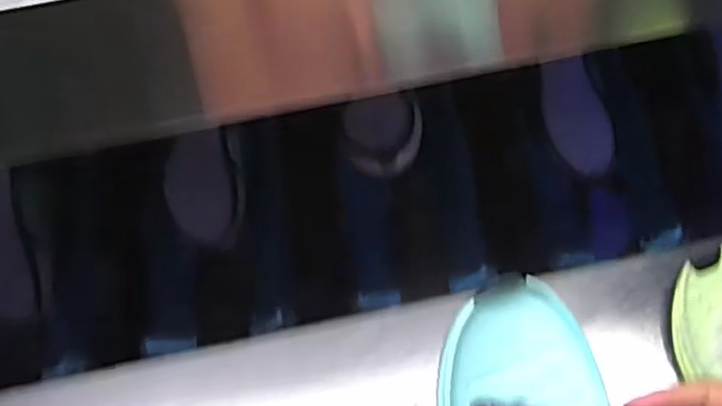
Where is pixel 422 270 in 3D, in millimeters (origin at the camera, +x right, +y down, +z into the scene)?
(64, 66, 744)

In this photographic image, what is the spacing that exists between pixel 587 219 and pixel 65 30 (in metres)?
0.543

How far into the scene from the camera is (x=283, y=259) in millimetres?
774

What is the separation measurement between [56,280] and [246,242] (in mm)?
182

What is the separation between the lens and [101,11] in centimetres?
75.4

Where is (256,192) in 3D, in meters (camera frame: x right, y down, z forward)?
(-0.099, -0.011, 0.786)

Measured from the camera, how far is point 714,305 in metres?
0.568

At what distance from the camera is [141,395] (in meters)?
0.683

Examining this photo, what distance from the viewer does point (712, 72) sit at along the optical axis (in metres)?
0.725

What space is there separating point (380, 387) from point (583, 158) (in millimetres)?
305

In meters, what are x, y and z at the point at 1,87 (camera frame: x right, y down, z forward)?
(-0.306, -0.104, 0.724)

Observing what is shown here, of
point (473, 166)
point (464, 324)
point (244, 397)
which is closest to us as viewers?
point (464, 324)

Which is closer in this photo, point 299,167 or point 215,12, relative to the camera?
point 215,12

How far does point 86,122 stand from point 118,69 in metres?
0.060

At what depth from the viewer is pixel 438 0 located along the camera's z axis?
1.504 feet

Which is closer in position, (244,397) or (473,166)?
(244,397)

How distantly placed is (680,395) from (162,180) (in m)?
0.584

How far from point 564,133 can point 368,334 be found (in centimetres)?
28.5

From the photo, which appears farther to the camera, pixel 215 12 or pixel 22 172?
pixel 22 172

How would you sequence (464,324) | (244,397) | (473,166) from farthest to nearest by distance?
(473,166), (244,397), (464,324)

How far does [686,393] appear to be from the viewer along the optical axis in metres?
0.335

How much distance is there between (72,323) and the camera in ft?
2.568

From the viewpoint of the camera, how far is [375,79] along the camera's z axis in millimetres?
528
